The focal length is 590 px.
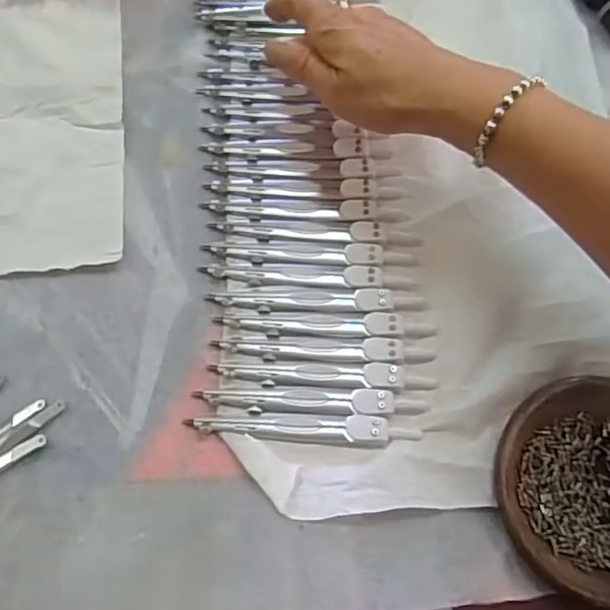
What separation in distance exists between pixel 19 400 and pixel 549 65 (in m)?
0.424

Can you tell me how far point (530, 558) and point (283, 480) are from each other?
0.439 ft

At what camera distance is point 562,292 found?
374 mm

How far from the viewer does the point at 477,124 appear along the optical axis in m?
0.294

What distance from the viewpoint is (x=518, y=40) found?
440 mm

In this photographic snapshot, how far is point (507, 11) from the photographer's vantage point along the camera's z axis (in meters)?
0.450

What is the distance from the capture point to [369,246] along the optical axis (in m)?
0.378

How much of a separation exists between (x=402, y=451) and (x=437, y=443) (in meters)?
0.021

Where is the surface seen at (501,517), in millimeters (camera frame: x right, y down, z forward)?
(105, 113, 324)

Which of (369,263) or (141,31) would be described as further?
(141,31)

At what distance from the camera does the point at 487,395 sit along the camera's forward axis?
1.135 feet

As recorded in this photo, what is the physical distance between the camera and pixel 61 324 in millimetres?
351

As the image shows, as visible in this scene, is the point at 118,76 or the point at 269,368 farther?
the point at 118,76

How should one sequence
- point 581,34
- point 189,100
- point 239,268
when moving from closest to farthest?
1. point 239,268
2. point 189,100
3. point 581,34

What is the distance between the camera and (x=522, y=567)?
1.045ft

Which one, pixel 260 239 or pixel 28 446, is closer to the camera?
pixel 28 446

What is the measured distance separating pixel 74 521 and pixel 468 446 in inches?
8.48

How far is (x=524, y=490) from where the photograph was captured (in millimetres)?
328

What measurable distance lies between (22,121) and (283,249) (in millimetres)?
199

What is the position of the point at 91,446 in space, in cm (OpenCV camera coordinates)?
(-11.8, 7.8, 32.7)

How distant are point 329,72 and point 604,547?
0.297m

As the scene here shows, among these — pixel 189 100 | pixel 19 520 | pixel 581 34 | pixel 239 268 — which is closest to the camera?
pixel 19 520

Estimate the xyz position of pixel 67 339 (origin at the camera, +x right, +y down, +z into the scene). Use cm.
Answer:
(-14.1, 2.0, 34.8)
